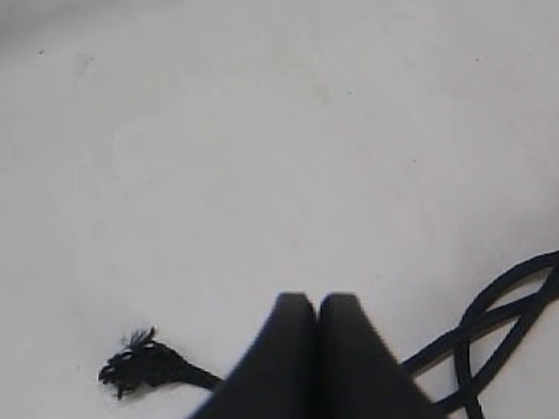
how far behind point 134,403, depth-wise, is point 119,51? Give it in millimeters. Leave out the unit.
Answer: 83
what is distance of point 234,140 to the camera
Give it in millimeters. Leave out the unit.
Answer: 387
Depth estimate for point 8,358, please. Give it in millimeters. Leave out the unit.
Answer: 328
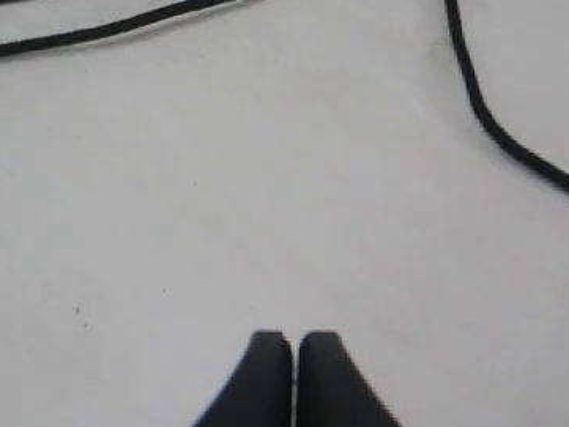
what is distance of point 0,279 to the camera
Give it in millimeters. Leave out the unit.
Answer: 327
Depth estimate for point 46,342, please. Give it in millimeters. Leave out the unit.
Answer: 312
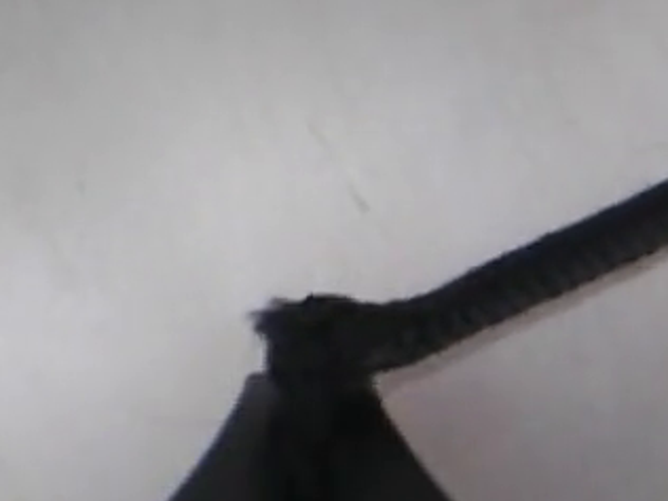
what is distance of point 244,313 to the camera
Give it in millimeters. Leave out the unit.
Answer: 142
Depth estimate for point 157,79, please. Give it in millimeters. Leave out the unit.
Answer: 144
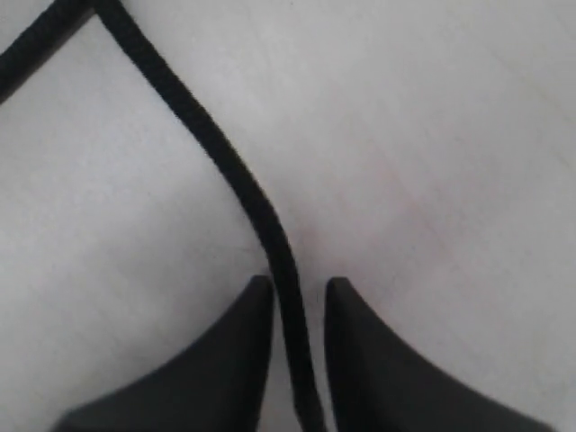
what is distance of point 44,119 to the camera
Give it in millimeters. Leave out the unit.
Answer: 120
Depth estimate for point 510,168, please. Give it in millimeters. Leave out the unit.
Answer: 139
